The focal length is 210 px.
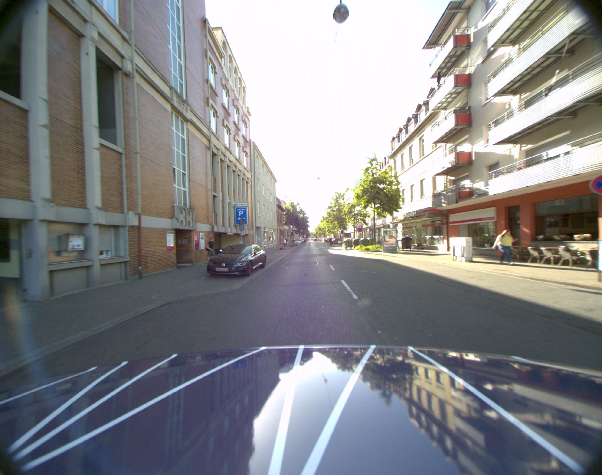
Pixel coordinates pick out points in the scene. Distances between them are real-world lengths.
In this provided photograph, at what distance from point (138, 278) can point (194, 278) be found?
2.01 metres

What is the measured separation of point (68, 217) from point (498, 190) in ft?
61.6

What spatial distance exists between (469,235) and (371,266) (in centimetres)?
1111

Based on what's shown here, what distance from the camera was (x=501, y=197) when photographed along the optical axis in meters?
12.0

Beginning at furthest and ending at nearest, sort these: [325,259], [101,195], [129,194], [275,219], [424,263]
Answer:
[275,219] > [325,259] > [424,263] > [129,194] > [101,195]

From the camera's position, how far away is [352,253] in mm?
24991

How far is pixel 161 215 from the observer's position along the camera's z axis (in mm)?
9761

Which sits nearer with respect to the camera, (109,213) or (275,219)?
(109,213)

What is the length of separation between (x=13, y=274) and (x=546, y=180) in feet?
63.0

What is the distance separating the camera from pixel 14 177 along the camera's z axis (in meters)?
5.06

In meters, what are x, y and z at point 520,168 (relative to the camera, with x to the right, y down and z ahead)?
(12.34, -4.05, 11.93)

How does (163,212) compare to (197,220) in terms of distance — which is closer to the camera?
(163,212)

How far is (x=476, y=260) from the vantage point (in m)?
13.9

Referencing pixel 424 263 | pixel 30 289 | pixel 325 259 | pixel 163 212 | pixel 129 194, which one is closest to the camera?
pixel 30 289

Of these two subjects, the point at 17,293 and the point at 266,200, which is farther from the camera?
the point at 266,200

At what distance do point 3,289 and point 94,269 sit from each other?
5.69 feet

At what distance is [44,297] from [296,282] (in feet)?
22.9

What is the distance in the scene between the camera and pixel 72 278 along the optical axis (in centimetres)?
623

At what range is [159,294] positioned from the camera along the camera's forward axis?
6.91 meters

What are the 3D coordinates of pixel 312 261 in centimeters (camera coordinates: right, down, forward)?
(79, 170, 1641)

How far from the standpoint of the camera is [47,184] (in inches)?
222

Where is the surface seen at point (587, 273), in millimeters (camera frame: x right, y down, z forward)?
(11218, 1309, 8328)

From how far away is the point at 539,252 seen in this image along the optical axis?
10.9m
